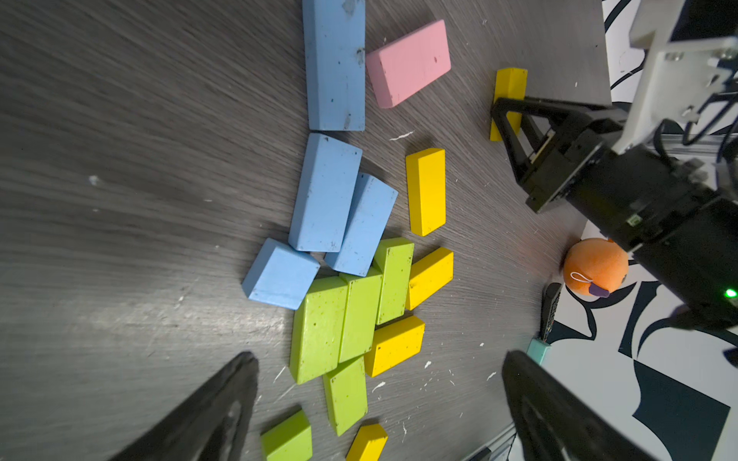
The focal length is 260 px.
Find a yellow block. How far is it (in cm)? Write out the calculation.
Pixel: (424, 164)
Edge pixels: (425, 149), (428, 233)
Span in the image = sqrt((428 - 425)^2 + (233 - 149)^2) = 84 px
True span: about 6.4 cm
Depth = focal length * true span / span in the image = 260 * 6.4 / 84 = 19.8 cm
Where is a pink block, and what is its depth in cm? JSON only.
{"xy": [411, 61], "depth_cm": 16.0}
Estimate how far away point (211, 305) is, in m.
0.134
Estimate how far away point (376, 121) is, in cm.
17.2
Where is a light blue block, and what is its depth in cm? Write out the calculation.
Pixel: (283, 271)
Edge pixels: (253, 263), (307, 291)
Span in the image = sqrt((307 - 253)^2 + (291 - 263)^2) = 61 px
True span: about 3.3 cm
Depth = focal length * true span / span in the image = 260 * 3.3 / 61 = 14.1 cm
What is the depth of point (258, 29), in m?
0.119
